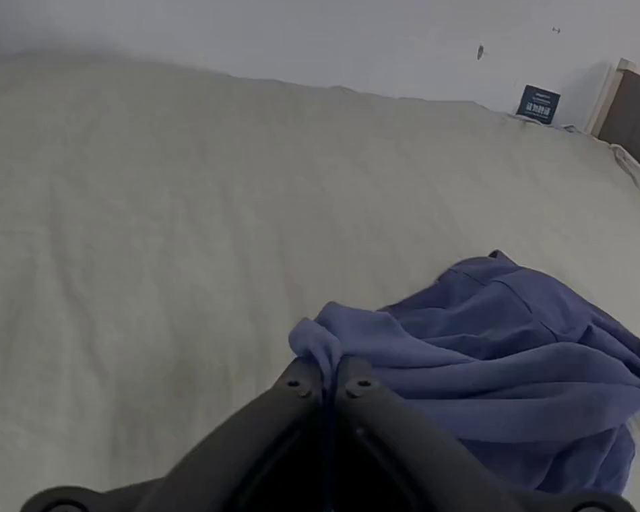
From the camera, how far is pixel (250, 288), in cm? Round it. 37
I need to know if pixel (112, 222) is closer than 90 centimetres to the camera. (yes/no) yes
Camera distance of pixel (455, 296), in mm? 373
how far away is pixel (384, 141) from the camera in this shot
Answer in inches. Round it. 28
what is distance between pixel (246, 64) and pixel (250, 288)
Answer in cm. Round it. 80
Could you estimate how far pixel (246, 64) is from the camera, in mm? 934
